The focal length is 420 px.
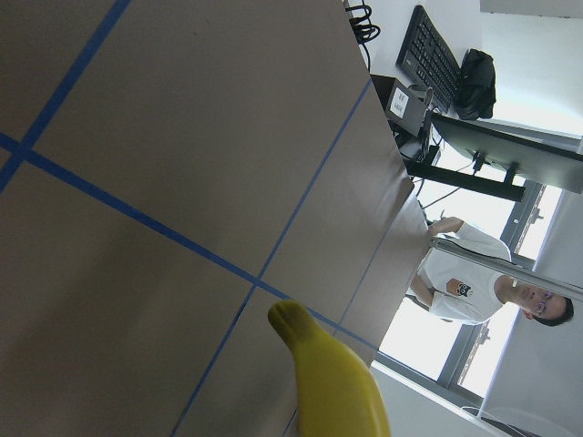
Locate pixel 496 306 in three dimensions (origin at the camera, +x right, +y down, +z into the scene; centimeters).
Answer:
(105.6, 44.3, 217.2)

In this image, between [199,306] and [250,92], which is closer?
[250,92]

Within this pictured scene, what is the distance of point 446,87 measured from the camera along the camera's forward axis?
4.182ft

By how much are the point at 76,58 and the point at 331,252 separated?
23.02 inches

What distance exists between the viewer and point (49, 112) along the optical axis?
1.127 feet

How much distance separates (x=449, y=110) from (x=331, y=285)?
81.0 centimetres

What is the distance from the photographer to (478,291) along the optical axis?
2.179 m

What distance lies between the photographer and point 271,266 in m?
0.683

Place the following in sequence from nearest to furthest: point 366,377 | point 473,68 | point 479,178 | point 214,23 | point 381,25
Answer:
point 366,377 < point 214,23 < point 381,25 < point 479,178 < point 473,68

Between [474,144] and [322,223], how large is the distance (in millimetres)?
483

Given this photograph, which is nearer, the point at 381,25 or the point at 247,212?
the point at 247,212

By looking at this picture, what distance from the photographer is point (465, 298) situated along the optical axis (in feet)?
7.191

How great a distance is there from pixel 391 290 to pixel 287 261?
607 millimetres

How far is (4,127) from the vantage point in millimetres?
321

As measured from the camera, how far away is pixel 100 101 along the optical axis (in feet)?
1.228

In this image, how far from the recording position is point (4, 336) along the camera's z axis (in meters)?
0.373

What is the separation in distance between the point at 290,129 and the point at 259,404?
0.527 m

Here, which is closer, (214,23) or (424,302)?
(214,23)

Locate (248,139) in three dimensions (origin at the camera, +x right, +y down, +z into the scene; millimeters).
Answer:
(-55, -103, 540)

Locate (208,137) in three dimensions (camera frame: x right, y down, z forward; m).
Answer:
(-0.096, -0.095, 0.487)

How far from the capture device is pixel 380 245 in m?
1.039

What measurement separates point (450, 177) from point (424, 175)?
7.1 centimetres

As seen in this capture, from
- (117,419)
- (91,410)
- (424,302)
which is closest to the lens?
(91,410)
